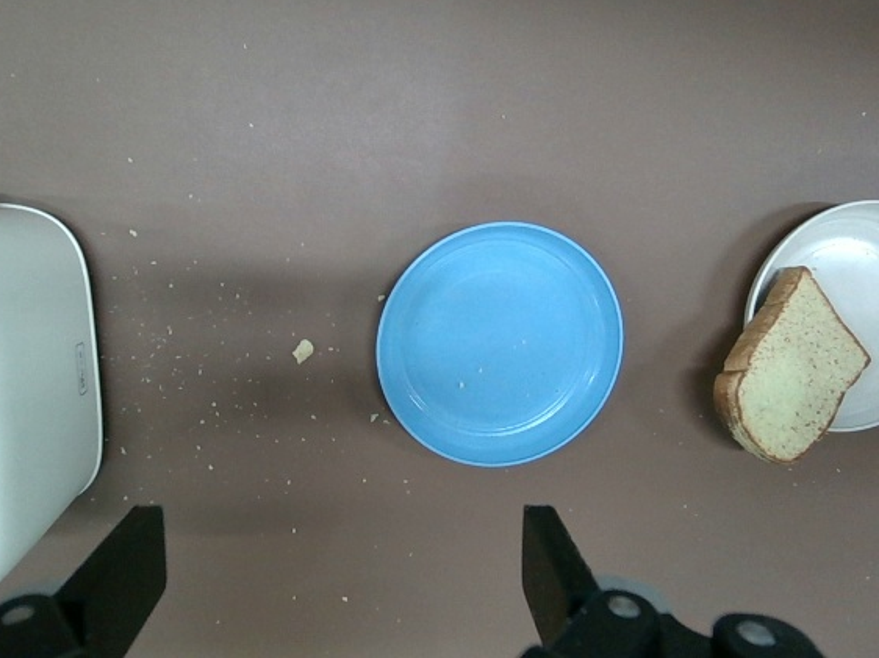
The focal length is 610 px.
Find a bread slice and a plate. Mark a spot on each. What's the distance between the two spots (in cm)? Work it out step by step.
Bread slice: pixel (796, 360), depth ≈ 48.4 cm
Plate: pixel (498, 352), depth ≈ 49.3 cm
Gap in the image plane ≈ 24.0 cm
Depth gap = 49.3 - 48.4 = 0.9 cm
Total distance = √(gap in the image plane² + depth gap²) = √(24.0² + 0.9²) = 24.0 cm
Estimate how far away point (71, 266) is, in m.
0.43
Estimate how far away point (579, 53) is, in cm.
46.7
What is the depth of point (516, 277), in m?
0.48
